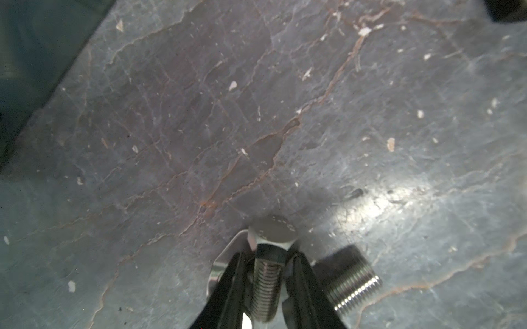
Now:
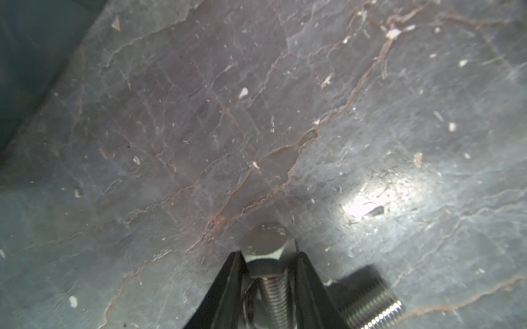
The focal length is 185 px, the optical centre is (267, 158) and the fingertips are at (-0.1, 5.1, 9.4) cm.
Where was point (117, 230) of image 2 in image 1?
[115, 215]
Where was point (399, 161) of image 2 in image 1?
[374, 146]
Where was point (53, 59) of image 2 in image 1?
[62, 57]
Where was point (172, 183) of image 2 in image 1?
[167, 170]
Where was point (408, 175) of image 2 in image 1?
[382, 159]
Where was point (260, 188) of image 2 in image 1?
[248, 173]
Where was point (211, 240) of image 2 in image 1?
[203, 223]
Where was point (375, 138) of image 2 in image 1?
[352, 125]
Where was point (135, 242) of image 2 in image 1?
[131, 226]
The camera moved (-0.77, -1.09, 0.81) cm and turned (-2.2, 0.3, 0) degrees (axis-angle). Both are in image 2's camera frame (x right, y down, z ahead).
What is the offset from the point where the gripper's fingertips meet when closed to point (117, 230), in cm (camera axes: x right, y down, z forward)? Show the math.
Match in image 1: (115, 215)
Lens distortion: small
With the camera's turn undone = (115, 215) rotated by (2.2, -0.3, 0) degrees = (115, 208)
Parallax in y = 208 - 230 = -22 px
Pixels from centre = 208 - 158 = 50 px
Depth = (focal length * move down - pixels from centre * move ahead) / parallax = (185 * (-1.09) - 50 * 0.81) / (-22) = (-201.65 - 40.5) / (-22) = -242.15 / (-22) = 11.0 cm
Right of the camera ~ -9.0 cm
Down from the camera ~ 4.0 cm
From the fingertips = (right, down, depth) - fingertips = (-9.0, 4.0, 11.0) - (-0.1, 5.1, 9.4) = (-8.9, -1.1, 1.6) cm
Between the fingers? no
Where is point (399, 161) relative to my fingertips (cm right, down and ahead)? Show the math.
Match in image 1: (374, 146)
Lens distortion: small
With the camera's turn undone = (374, 146) rotated by (2.2, -0.3, 0) degrees = (373, 139)
Parallax in x = 373 - 399 = -26 px
Pixels from centre = 373 - 267 = 106 px
Depth = (focal length * move right - pixels from centre * move ahead) / parallax = (185 * (-0.77) - 106 * 0.81) / (-26) = (-142.45 - 85.86) / (-26) = -228.31 / (-26) = 8.8 cm
Right of the camera = (x - centre x) * depth / focal length = (399 - 267) * 8.8 / 185 = 6.3 cm
Down from the camera = (y - centre y) * depth / focal length = (161 - 158) * 8.8 / 185 = 0.1 cm
From the fingertips = (right, down, depth) - fingertips = (6.3, 0.1, 8.8) - (-0.1, 5.1, 9.4) = (6.4, -5.0, -0.6) cm
Between the fingers? no
